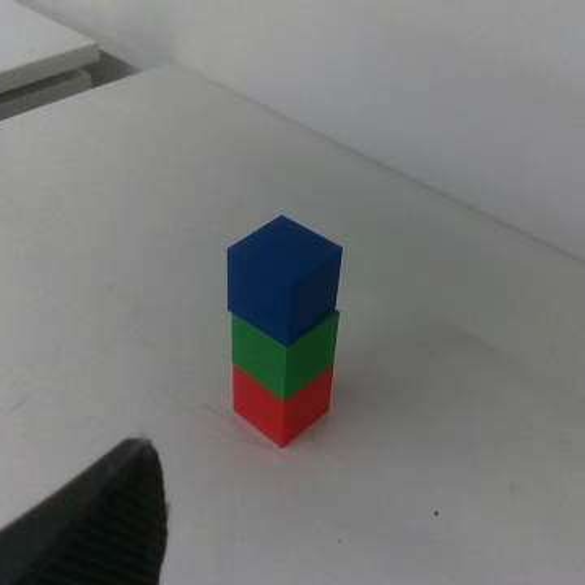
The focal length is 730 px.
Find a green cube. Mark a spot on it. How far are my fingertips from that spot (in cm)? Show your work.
Where the fingertips would meet: pixel (385, 494), depth ≈ 11.9 cm
Green cube: pixel (283, 366), depth ≈ 46.9 cm
Ahead = object depth − fingertip depth = 46.9 − 11.9 = 35.0 cm
Right of the fingertips ≈ -4.4 cm
Down from the fingertips ≈ 1.3 cm
Distance = √(ahead² + right² + down²) = √(35.0² + (-4.4)² + 1.3²) = 35.3 cm
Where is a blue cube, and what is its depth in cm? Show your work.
Pixel: (283, 260)
Edge pixels: (230, 250), (334, 307)
Apparent size = √((334 − 230)² + (307 − 250)²) = 119 px
Physical size ≈ 7.6 cm
Distance from the camera = focal length × physical size / apparent size = 730 × 7.6 / 119 = 46.6 cm
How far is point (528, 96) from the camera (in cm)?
69.7
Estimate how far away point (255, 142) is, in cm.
84.9
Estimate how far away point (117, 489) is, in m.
0.096
